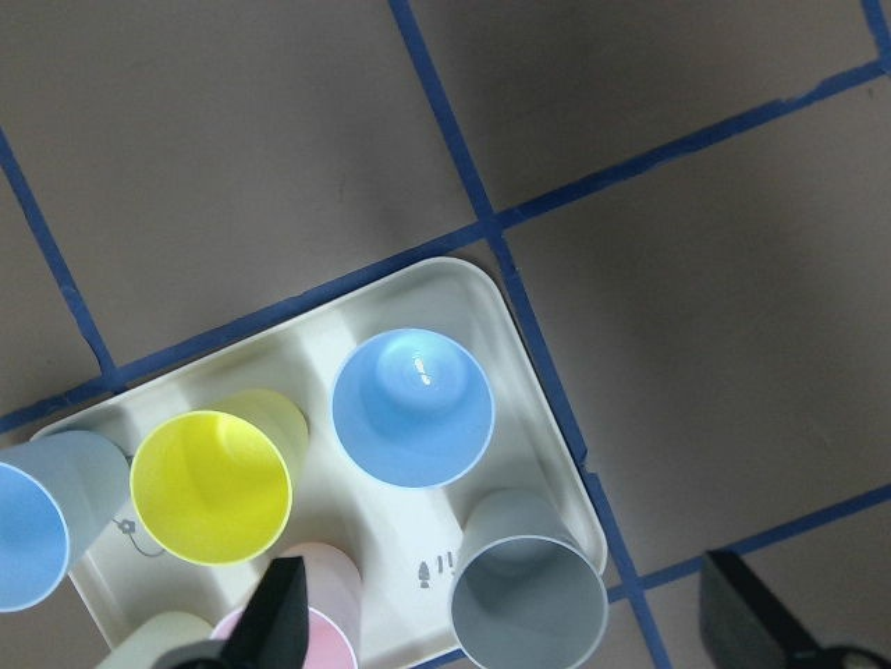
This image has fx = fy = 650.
What side-to-side motion aligns the claw with the cup at (x=63, y=481) in cm? -> Left 20.1cm
remaining TCP advance to the cup at (x=63, y=481) in cm? -> 14.9cm
